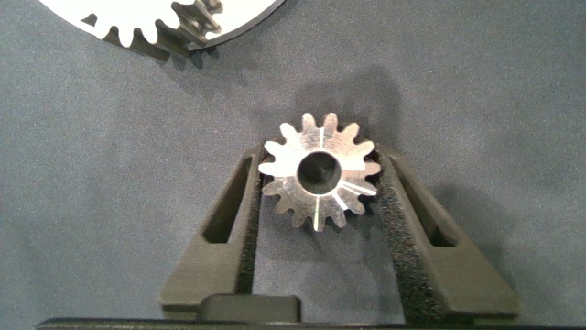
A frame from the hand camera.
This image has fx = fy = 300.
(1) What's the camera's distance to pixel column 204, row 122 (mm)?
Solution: Roughly 126 millimeters.
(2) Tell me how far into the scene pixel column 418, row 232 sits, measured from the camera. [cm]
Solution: The depth is 8.0 centimeters.
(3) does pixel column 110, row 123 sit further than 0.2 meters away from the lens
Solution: No
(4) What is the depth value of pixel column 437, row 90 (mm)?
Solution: 121 millimeters.
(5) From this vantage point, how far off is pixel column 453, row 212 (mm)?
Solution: About 128 millimeters.
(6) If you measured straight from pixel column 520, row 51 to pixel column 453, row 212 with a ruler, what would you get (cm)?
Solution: Straight line: 7.0 centimeters.
